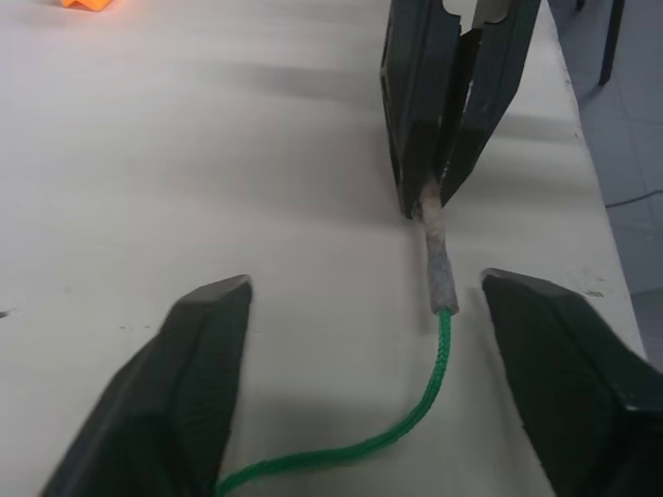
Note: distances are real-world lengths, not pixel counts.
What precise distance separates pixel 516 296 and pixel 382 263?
3.8 centimetres

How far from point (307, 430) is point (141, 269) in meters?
0.062

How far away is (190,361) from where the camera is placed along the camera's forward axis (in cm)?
6.4

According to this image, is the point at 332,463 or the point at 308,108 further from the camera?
the point at 308,108

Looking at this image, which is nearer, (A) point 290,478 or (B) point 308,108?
(A) point 290,478

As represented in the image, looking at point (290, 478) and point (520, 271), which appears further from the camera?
point (520, 271)

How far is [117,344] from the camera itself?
0.328ft

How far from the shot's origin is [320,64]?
0.532ft

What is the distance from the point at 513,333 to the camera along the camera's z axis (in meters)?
0.086

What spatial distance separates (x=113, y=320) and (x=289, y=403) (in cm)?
5.1

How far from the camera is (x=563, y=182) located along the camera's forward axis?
13.2cm

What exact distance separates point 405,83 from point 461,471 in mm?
89

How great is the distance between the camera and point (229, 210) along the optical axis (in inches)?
4.84

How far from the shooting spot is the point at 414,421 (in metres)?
0.090

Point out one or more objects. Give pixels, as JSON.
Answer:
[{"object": "green lace", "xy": [442, 358]}]

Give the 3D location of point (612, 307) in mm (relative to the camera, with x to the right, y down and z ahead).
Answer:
(76, 16, 108)

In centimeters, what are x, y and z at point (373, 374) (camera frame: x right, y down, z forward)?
(1.0, 3.0, 9.7)

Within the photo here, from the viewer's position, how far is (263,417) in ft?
0.297
